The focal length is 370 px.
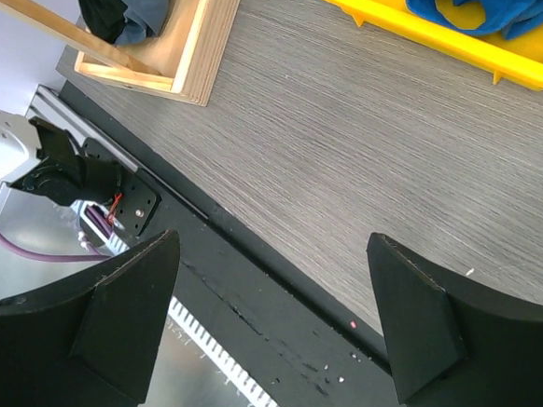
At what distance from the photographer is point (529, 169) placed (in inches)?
11.83

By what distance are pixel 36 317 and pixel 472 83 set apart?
372mm

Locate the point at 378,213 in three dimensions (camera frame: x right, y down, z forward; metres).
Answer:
(0.106, 0.010, 0.360)

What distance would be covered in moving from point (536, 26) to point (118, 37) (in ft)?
1.725

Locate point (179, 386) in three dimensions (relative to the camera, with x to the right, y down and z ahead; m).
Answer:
(-0.114, 0.227, 0.457)

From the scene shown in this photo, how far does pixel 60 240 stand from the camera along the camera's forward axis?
610 mm

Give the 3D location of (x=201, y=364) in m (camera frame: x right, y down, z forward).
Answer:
(-0.084, 0.194, 0.444)

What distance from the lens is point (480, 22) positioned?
0.326 m

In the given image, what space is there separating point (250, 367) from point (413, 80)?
0.351 metres

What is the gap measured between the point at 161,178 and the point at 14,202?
0.372m

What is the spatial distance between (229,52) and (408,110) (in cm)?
24.9

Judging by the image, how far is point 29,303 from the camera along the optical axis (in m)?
0.074

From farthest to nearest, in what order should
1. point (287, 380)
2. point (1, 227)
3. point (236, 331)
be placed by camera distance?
point (1, 227)
point (236, 331)
point (287, 380)

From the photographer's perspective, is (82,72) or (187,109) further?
(82,72)

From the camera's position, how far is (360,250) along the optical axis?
365 mm

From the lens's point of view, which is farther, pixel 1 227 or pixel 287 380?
pixel 1 227

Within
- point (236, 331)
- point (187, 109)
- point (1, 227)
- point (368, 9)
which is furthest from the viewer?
point (1, 227)

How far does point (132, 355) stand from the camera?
0.346 feet

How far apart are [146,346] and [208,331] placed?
346 millimetres

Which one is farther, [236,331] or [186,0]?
[186,0]

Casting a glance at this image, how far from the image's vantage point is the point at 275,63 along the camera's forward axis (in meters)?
0.438

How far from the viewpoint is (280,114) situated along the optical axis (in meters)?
0.428

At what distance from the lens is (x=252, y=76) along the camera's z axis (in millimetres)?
454
